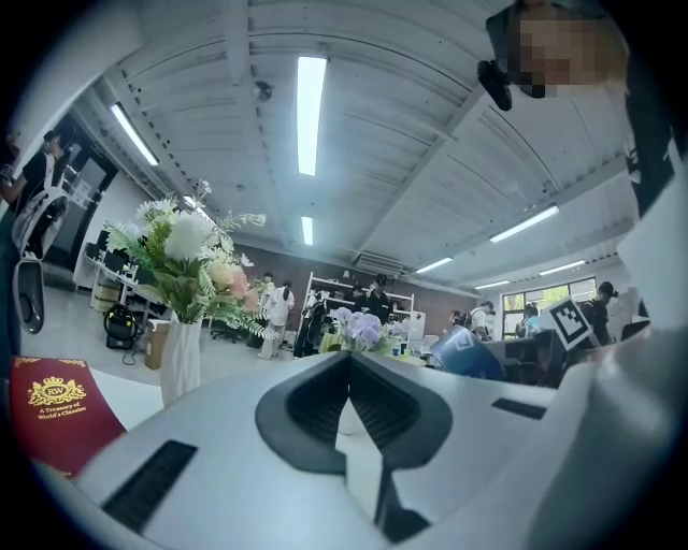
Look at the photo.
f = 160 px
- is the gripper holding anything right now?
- No, the gripper doesn't appear to be holding anything.
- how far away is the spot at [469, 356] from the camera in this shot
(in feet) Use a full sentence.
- From the lens, the spot at [469, 356] is about 0.4ft away.
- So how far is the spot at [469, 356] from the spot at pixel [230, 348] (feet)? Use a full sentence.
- Going straight from the spot at [469, 356] to the spot at pixel [230, 348] covers 11.6ft.
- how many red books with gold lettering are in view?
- just one
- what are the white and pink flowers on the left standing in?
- a white vase
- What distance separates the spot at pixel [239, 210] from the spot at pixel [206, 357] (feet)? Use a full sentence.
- The spot at pixel [239, 210] and the spot at pixel [206, 357] sit about 10.1ft from each other.
